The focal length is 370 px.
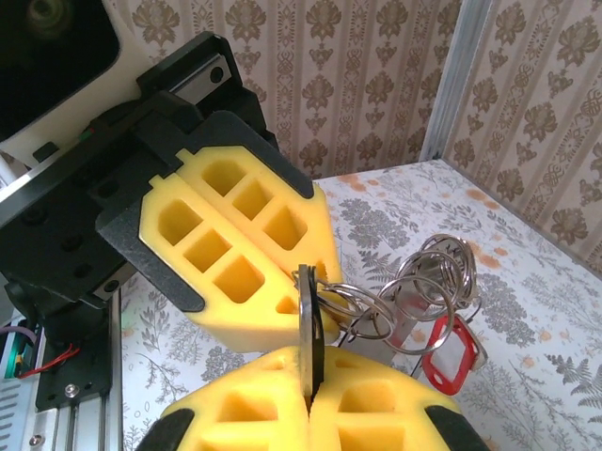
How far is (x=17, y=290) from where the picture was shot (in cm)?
35.5

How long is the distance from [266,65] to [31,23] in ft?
2.074

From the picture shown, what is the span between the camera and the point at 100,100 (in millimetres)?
115

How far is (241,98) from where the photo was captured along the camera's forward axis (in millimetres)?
148

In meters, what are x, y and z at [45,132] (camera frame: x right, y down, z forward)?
(-0.078, -0.028, 0.109)

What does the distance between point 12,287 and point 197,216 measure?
1.204 feet

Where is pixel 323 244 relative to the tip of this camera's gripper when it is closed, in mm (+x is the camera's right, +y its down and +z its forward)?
(4, -30, 9)

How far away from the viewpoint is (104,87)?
0.368 feet

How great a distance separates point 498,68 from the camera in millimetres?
726

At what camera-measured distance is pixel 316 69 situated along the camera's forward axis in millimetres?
701

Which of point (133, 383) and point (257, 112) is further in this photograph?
point (133, 383)

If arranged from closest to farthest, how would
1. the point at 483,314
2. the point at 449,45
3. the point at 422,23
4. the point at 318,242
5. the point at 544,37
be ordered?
the point at 318,242, the point at 483,314, the point at 544,37, the point at 422,23, the point at 449,45

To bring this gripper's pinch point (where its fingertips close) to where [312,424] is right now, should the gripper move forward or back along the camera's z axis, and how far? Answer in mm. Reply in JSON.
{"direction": "back", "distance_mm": 34}

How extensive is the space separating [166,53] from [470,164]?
67.3cm

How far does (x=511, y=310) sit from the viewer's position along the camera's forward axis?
52.2cm

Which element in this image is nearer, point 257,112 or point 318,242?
point 318,242

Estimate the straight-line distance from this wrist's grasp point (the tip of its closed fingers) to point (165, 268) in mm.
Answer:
45

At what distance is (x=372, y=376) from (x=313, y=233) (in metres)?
0.042

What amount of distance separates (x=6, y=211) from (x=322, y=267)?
3.42 inches

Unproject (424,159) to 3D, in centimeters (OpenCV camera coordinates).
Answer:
(30.9, -16.9, 93.7)

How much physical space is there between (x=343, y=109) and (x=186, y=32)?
34.0 cm

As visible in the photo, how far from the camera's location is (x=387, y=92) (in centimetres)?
79.1

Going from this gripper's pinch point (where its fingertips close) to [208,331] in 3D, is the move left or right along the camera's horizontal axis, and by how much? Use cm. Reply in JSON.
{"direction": "left", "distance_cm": 2.6}

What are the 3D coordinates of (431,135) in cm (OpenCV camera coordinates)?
(31.3, -22.0, 89.8)

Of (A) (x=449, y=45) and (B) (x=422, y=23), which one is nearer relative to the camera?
(B) (x=422, y=23)

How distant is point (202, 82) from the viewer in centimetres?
13.2

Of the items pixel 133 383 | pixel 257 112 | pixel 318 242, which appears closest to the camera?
pixel 318 242
